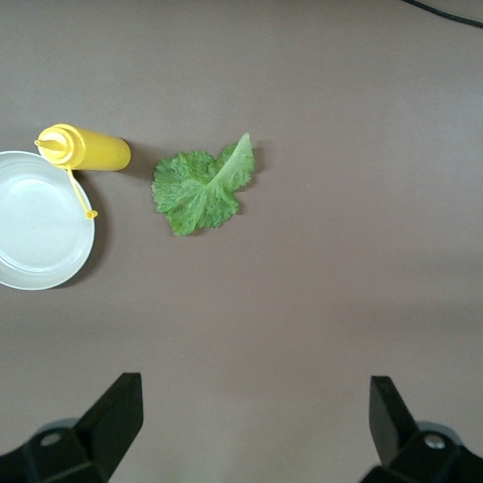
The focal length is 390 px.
In a frame centered on the green lettuce leaf with image x pointing right, is the x coordinate of the yellow squeeze bottle at (71, 148) negative or positive?

negative

Which way could the green lettuce leaf slide in the image and risk hitting the yellow squeeze bottle at (71, 148), left or right?

left

